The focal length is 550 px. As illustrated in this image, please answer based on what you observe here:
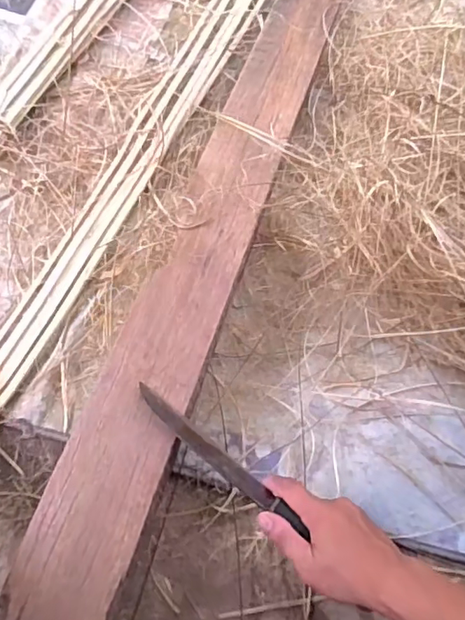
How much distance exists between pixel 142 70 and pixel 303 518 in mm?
766

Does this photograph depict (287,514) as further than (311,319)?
No

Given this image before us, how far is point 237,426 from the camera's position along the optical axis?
2.246ft

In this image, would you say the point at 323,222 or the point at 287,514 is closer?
the point at 287,514

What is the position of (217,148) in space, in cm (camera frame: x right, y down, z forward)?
(-2.1, -22.8, 76.5)

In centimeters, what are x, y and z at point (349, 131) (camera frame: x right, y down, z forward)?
(18.3, -28.0, 84.1)

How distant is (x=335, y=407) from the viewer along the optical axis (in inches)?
27.25

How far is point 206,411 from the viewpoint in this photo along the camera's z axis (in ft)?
2.284

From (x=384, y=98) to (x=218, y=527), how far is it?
660 millimetres

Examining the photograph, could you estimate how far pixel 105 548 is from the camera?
551 mm

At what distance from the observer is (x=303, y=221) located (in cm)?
72.5

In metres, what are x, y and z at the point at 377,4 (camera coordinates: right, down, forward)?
(0.269, -0.568, 0.978)

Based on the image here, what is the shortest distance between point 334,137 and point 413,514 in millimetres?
533

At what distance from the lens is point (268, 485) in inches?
22.96

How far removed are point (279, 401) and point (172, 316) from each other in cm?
17.3

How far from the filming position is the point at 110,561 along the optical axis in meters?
0.546

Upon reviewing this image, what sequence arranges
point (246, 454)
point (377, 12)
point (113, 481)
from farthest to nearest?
1. point (377, 12)
2. point (246, 454)
3. point (113, 481)

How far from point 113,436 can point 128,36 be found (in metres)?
0.724

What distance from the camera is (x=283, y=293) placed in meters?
0.774

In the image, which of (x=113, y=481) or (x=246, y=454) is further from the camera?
(x=246, y=454)

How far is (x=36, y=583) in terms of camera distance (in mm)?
537

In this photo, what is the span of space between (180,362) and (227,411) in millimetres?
107

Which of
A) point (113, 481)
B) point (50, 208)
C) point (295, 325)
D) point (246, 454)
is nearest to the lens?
point (113, 481)
